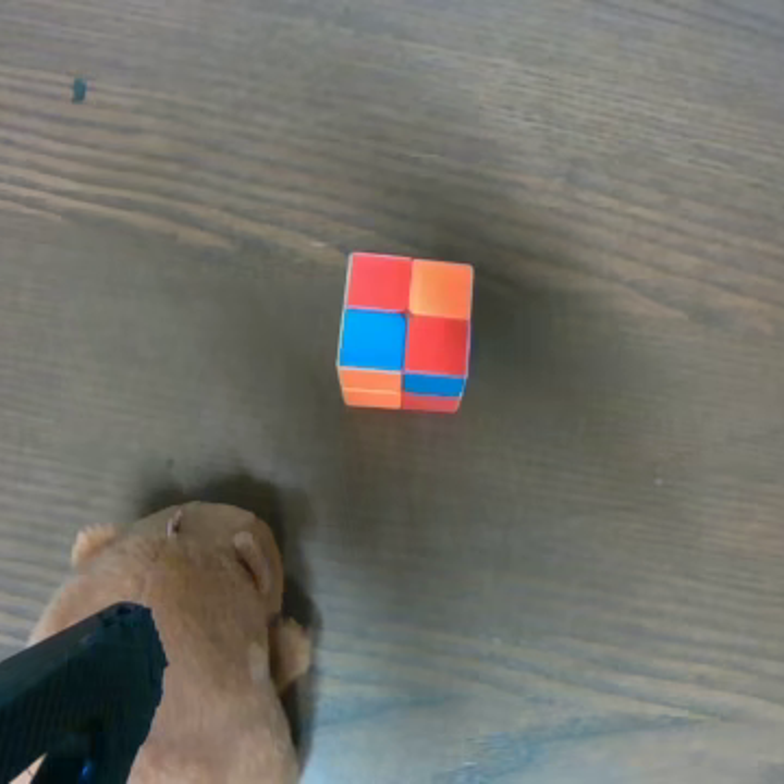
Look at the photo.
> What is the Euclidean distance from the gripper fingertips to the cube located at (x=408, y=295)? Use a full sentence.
The cube located at (x=408, y=295) is located 7.8in from the end effector's fingertips.
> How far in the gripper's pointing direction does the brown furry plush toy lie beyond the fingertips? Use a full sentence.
The fingertips would draw even with the brown furry plush toy after a forward move of 4.0in.
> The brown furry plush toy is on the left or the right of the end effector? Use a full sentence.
In this image, the brown furry plush toy sits on the gripper's left.
